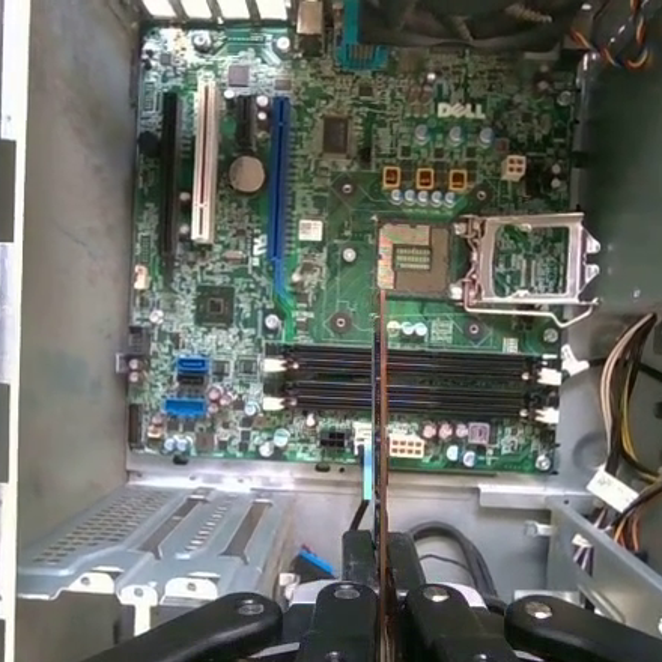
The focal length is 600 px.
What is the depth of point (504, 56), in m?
0.329
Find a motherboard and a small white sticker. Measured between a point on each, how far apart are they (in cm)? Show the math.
Motherboard: pixel (307, 181), depth: about 33.4 cm
Small white sticker: pixel (604, 485), depth: about 31.4 cm
Offset in the image plane: about 23.0 cm
Depth offset = 33.4 - 31.4 = 2.0 cm
Straight-line distance = sqrt(offset in the image plane^2 + depth offset^2) = sqrt(23.0^2 + 2.0^2) = 23.1 cm
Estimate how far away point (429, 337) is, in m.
0.336
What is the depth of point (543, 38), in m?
0.266
